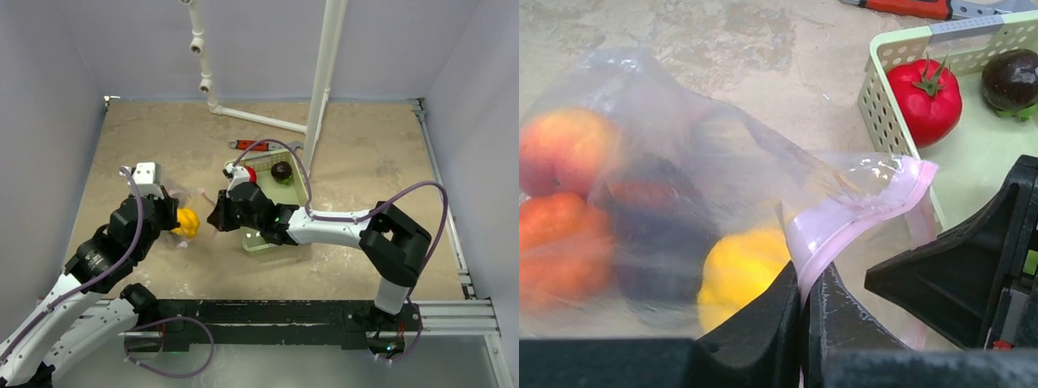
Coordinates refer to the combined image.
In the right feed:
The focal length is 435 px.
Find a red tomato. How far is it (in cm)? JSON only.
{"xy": [926, 100], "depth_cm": 37.5}
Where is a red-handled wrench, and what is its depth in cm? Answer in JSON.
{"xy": [906, 1], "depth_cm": 48.1}
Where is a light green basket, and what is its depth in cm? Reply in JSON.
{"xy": [987, 160], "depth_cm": 45.0}
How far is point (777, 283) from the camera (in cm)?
11.1
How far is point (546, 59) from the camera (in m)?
0.388
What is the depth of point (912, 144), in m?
0.343
